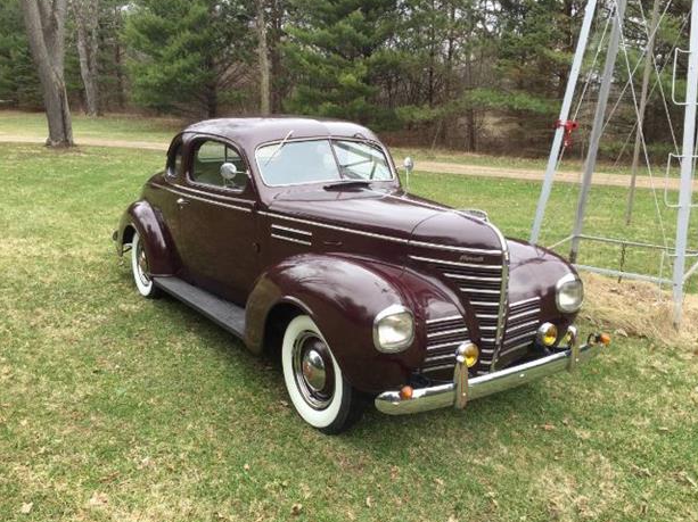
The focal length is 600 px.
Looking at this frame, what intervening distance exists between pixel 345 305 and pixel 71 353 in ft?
8.46

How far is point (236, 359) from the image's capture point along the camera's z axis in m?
4.61

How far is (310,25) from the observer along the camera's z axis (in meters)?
25.3

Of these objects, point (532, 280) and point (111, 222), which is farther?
point (111, 222)

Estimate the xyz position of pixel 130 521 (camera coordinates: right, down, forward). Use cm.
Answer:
(-106, 127, 290)

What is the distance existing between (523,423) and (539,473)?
1.68 feet

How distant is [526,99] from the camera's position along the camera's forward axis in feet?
67.2

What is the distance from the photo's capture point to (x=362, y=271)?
11.1ft

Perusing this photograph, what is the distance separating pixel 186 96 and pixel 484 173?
1870 cm

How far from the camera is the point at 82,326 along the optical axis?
202 inches

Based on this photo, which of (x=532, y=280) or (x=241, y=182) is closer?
(x=532, y=280)

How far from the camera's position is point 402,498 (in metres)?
3.13

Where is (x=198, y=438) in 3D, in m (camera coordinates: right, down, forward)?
(-0.90, 1.06, 3.57)

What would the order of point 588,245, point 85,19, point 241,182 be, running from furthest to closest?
point 85,19 → point 588,245 → point 241,182

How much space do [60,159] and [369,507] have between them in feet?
48.5

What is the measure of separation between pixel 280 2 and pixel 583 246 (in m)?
25.0

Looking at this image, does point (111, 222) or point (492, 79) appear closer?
point (111, 222)

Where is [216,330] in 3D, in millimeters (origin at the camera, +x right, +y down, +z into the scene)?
(-1139, 599, 5168)

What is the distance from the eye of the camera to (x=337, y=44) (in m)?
23.8

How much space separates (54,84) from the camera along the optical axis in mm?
16089

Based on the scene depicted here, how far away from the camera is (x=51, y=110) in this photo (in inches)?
652

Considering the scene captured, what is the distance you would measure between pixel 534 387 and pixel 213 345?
251 centimetres

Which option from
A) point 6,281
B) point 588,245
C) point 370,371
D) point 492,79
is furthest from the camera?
point 492,79
